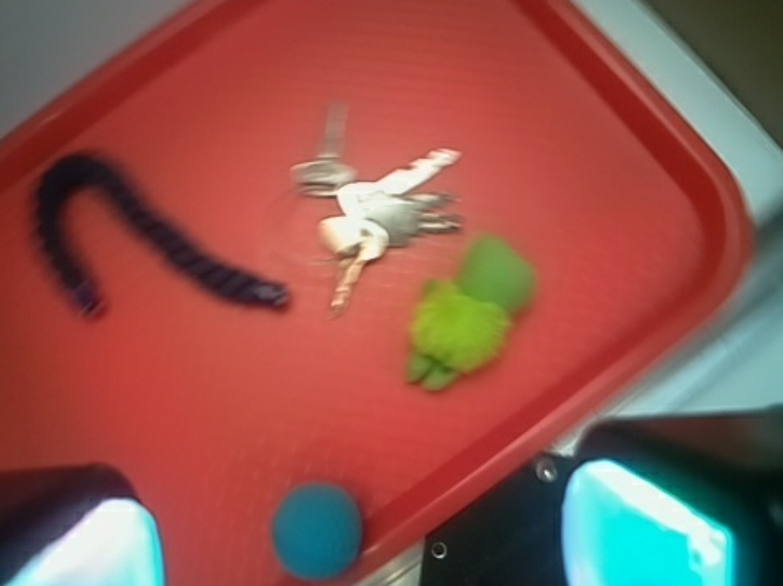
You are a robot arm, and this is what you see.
Of the blue crocheted ball and the red tray, the more remote from the camera is the red tray.
The blue crocheted ball has a width of 1.6 inches.
The real-world distance between the red tray at [560, 42] and the green animal at [469, 313] is approximately 6.2 inches.
